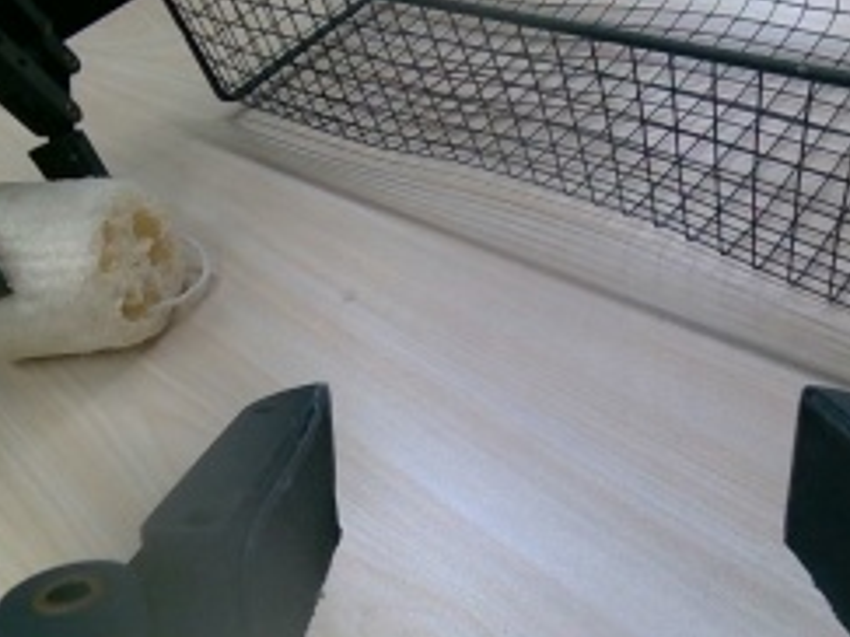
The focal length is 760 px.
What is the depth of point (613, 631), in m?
0.181
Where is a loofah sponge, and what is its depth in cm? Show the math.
Location: (78, 239)
Edge pixels: (52, 185), (61, 352)
Apparent size = √((61 − 52)² + (352 − 185)²) = 167 px
Real size ≈ 6.0 cm
Depth = focal length × real size ÷ apparent size = 760 × 6.0 ÷ 167 = 27.3 cm
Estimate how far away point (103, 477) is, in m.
0.251
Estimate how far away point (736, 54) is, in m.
0.187
